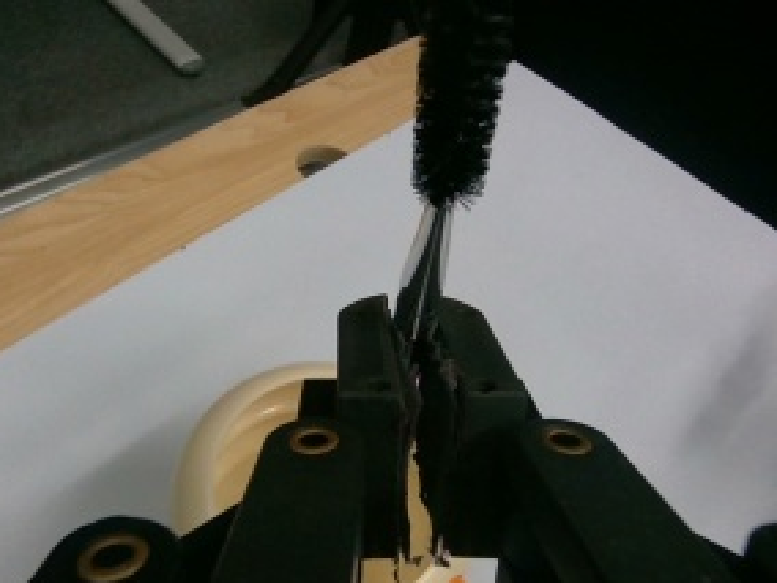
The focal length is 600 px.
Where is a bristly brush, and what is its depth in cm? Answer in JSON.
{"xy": [455, 94], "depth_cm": 8.2}
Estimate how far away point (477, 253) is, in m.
0.41
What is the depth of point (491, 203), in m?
0.44
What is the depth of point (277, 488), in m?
0.07
